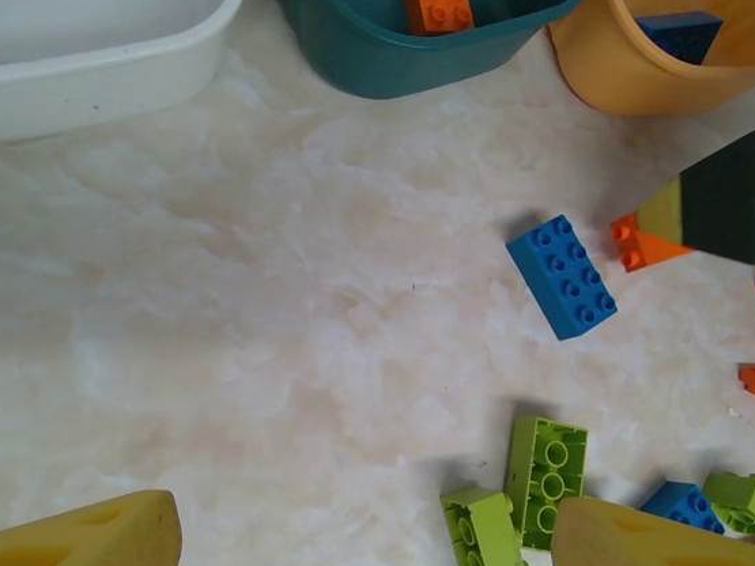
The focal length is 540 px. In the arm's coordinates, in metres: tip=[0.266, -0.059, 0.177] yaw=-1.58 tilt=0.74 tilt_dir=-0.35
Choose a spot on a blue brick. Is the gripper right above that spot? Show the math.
Blue brick: at (686, 27)
Where the gripper would land: (259, 479)
Offset right in the image ≈ 0.245 m
Offset up in the image ≈ 0.275 m
Image right, in the arm's axes = (cos(yaw), sin(yaw)) = (cos(-1.58), sin(-1.58)) = (-0.009, -1.000)
Image up, in the arm's axes = (-sin(yaw), cos(yaw)) = (1.000, -0.009)
Move = offset right × image right + offset up × image up = 0.245 × (-0.009, -1.000) + 0.275 × (1.000, -0.009) = (0.273, -0.247) m
Target = tip + move = (0.266, -0.059) + (0.273, -0.247) = (0.539, -0.306) m
Length of the move = √(0.273² + (-0.247)²) = 0.368 m
Lined up (within 0.02 m)? 0.368 ≥ 0.02, so no
